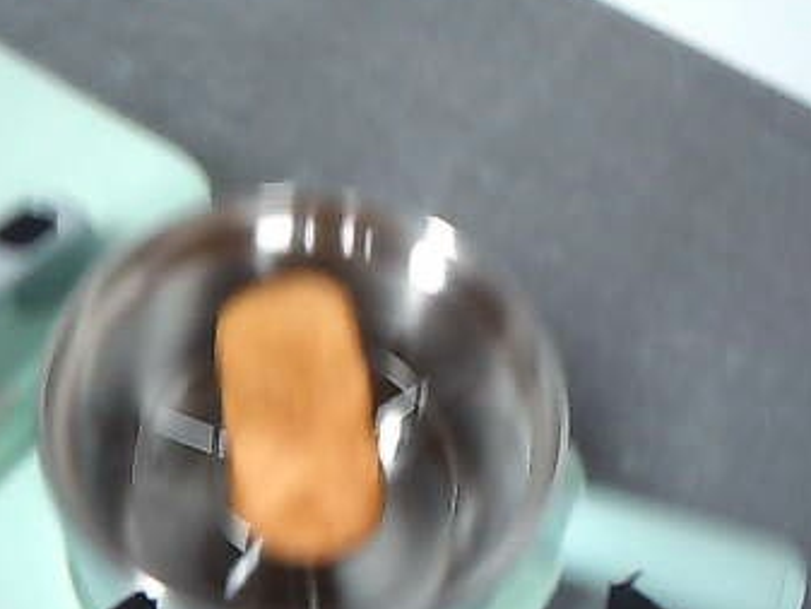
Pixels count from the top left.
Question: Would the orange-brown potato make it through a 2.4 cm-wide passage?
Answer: Nope.

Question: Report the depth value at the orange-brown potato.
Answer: 32.7 cm.

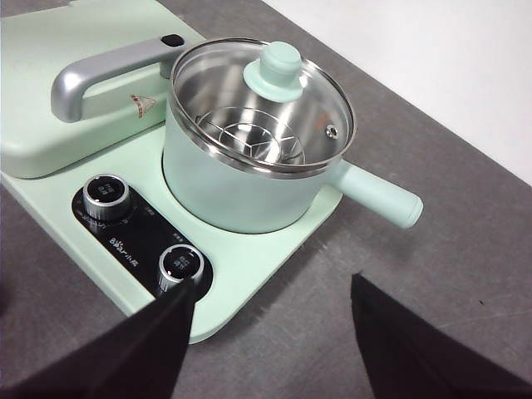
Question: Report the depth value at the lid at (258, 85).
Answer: 28.6 cm.

